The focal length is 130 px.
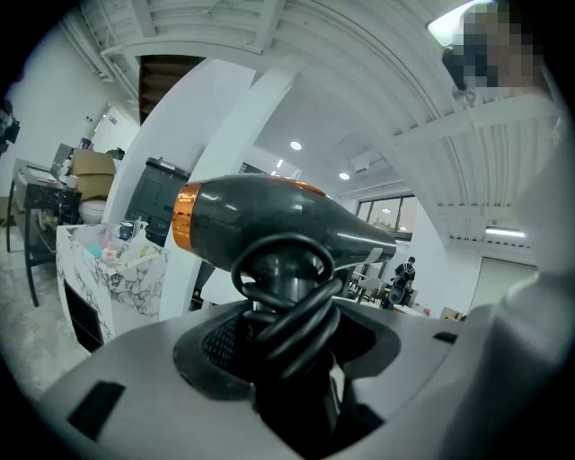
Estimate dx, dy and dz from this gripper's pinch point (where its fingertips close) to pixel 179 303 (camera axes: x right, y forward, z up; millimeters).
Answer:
(-723, 588, -429)

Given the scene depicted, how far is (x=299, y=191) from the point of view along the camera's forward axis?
96 millimetres

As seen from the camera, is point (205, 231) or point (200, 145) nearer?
point (205, 231)

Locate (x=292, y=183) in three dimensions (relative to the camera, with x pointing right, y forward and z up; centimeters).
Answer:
(0.4, 9.8, 3.5)

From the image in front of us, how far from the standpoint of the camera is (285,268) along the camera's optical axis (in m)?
0.096

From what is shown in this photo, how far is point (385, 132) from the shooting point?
1261 mm

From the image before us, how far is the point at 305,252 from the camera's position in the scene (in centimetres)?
9.7

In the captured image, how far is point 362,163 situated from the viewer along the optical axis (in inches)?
198.84

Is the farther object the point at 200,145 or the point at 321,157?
the point at 321,157

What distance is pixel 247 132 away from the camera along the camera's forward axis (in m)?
0.769

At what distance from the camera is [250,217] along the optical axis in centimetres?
8.9

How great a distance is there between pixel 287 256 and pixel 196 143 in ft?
8.238

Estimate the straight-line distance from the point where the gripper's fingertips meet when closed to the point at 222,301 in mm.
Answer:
562

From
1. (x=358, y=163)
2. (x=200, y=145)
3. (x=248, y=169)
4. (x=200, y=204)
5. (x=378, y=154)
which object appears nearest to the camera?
(x=200, y=204)

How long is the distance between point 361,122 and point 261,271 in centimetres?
200.6

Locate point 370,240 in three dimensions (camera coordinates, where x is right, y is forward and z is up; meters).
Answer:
(0.087, 0.128, -0.010)

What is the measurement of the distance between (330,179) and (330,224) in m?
7.298

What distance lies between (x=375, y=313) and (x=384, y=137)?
2086 millimetres

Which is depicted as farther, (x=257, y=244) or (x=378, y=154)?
(x=378, y=154)

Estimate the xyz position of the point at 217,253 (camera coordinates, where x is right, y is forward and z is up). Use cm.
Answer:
(-5.4, 9.9, -1.8)

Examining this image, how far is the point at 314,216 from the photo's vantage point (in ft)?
0.316

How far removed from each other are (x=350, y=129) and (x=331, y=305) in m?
5.717

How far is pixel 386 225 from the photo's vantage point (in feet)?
17.684

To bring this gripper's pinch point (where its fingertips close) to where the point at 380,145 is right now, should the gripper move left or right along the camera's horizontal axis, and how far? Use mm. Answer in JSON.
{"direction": "right", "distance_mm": 1263}

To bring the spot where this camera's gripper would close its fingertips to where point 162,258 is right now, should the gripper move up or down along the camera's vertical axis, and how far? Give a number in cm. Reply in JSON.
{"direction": "down", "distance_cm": 10.0}

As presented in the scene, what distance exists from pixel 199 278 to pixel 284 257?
4.046ft

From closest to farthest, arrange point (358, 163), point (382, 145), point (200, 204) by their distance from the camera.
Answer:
point (200, 204) → point (382, 145) → point (358, 163)
